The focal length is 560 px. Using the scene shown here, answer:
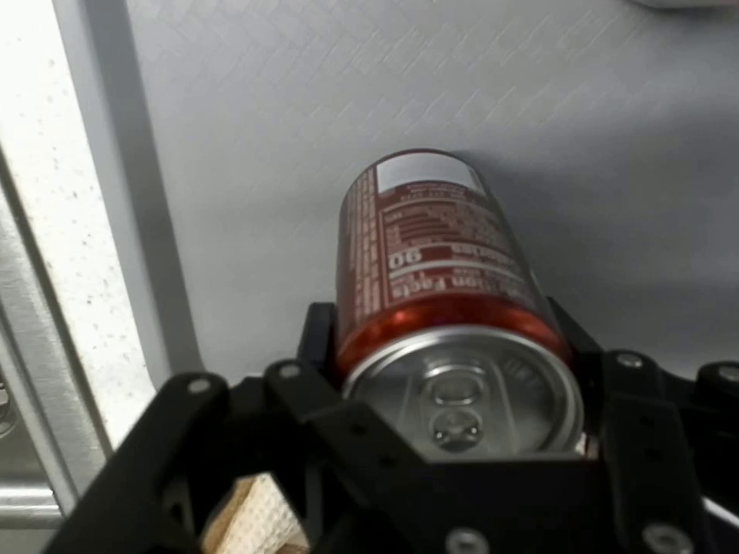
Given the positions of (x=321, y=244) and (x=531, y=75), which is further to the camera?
(x=321, y=244)

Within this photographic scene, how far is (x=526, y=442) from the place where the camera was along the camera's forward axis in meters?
0.139

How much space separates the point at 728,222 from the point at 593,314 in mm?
59

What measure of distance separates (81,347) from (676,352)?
0.890 ft

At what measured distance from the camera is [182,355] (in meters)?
0.253

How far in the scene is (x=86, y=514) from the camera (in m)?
0.080

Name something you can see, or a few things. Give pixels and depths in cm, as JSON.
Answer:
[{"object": "counter strip", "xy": [53, 192], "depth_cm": 23.6}]

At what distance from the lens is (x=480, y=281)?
0.441ft

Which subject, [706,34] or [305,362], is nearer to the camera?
[305,362]

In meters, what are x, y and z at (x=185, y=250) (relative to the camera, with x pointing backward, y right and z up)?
(-0.240, -0.081, 0.012)

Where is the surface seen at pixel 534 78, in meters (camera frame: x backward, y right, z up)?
(-0.204, 0.058, 0.071)

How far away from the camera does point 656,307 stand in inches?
9.36

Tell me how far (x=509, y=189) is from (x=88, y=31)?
0.542 feet

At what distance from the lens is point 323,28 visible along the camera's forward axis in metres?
0.200

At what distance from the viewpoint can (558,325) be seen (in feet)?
0.482

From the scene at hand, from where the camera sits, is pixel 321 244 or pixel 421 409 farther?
pixel 321 244

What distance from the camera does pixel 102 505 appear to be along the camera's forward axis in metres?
0.082

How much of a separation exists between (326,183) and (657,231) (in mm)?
129
